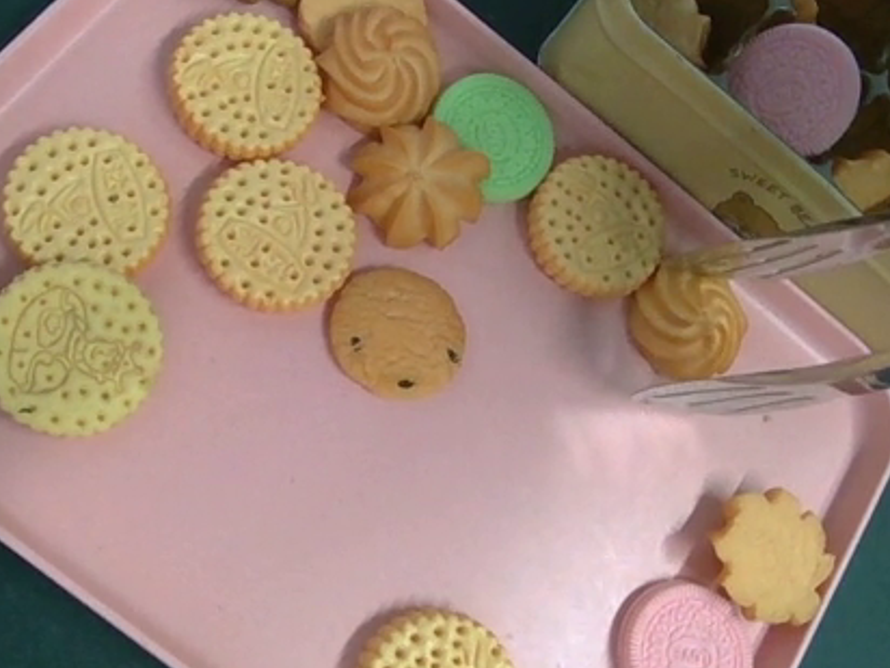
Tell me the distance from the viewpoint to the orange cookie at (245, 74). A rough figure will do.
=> Around 29 centimetres.
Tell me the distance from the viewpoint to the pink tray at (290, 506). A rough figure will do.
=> Around 28 centimetres.
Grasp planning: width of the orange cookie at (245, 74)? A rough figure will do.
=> Just about 5 centimetres.
